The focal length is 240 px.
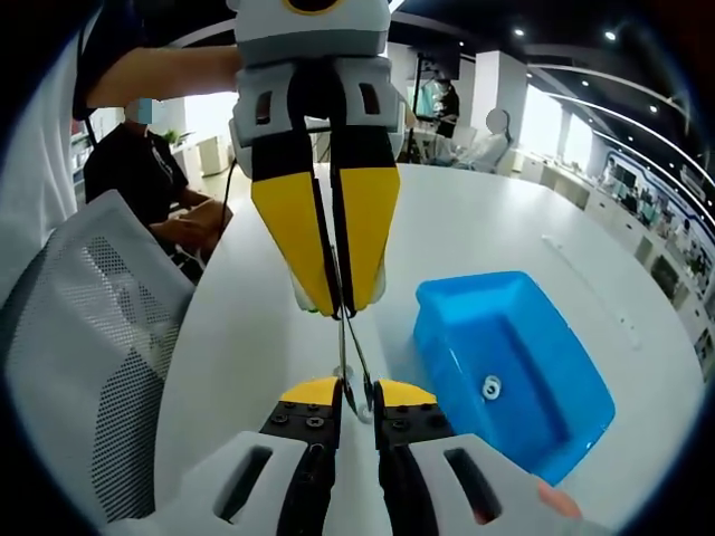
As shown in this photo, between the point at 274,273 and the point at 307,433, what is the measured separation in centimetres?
21.4

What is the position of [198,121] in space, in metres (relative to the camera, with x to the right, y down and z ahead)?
(-2.812, -2.651, 2.732)

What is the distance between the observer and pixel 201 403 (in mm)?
130

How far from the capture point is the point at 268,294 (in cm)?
22.7

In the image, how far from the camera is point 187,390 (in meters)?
0.135

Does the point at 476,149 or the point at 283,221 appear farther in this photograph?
the point at 476,149

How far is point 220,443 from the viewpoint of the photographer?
4.30 inches

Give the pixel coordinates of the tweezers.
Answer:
(343, 357)

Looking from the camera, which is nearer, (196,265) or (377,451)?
(377,451)

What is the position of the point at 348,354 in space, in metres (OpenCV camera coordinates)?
(-0.010, 0.064, 0.180)

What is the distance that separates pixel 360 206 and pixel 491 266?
27.1 centimetres

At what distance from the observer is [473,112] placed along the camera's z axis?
120.82 inches

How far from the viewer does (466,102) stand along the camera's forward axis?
2.995 metres

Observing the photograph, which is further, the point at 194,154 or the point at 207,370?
the point at 194,154

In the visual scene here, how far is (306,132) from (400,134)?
0.038 meters

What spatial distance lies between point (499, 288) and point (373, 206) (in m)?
0.173

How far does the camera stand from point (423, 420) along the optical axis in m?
0.070

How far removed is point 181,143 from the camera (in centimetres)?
243.2
